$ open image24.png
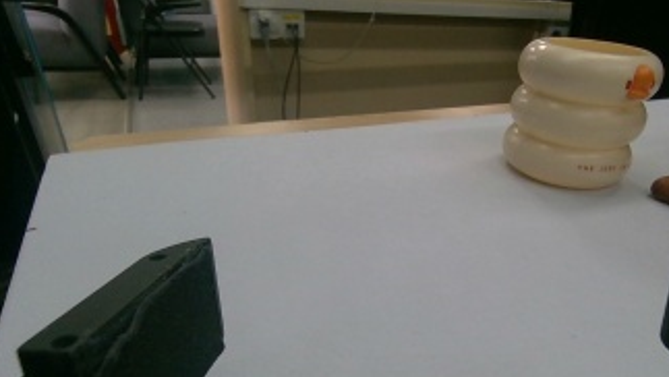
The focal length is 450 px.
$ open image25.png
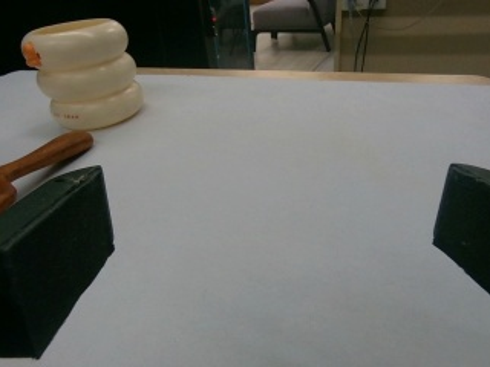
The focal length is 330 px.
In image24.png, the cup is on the right.
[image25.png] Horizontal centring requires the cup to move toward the right.
